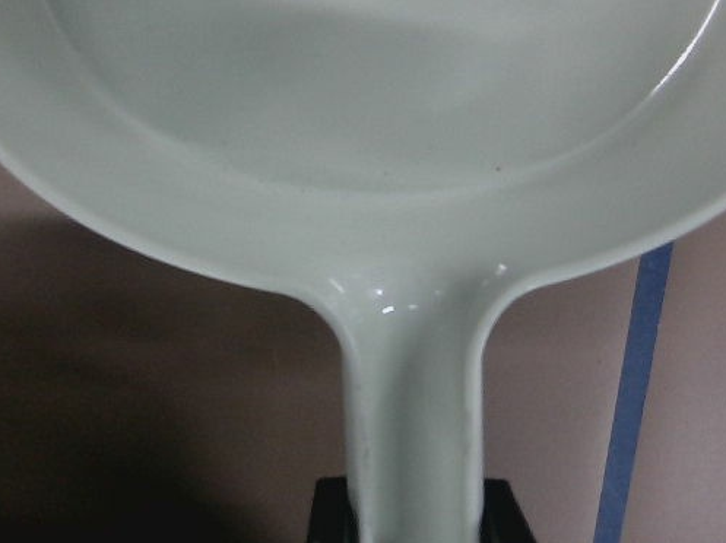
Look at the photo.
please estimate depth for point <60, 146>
roughly 16.1 cm

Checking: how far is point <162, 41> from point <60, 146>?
roughly 5.1 cm

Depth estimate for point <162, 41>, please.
roughly 19.4 cm

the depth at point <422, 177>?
roughly 20.2 cm

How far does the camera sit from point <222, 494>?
roughly 23.9 cm

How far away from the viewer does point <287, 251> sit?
roughly 15.6 cm

